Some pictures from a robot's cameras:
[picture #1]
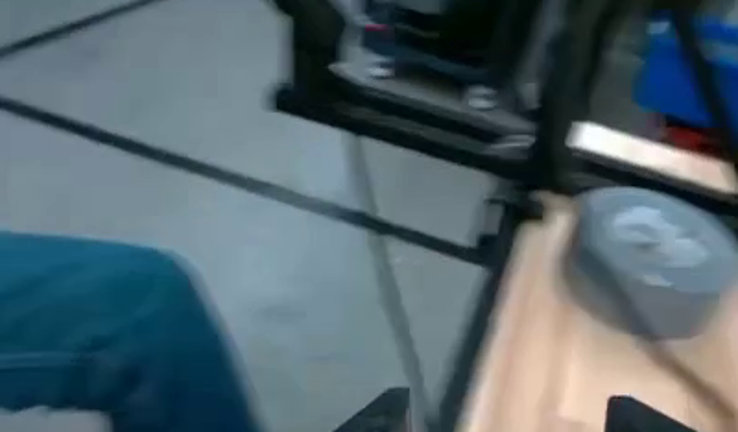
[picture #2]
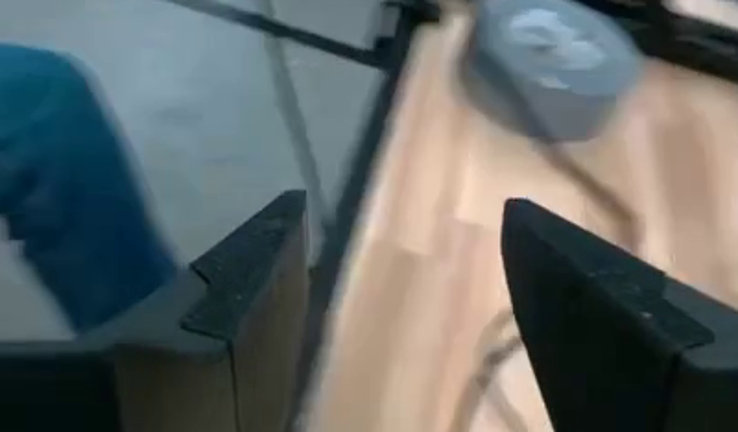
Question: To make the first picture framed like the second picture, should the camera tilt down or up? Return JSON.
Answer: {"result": "down"}

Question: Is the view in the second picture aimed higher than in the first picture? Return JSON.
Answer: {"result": "no"}

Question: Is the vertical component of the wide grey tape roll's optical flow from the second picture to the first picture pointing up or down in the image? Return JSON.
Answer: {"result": "down"}

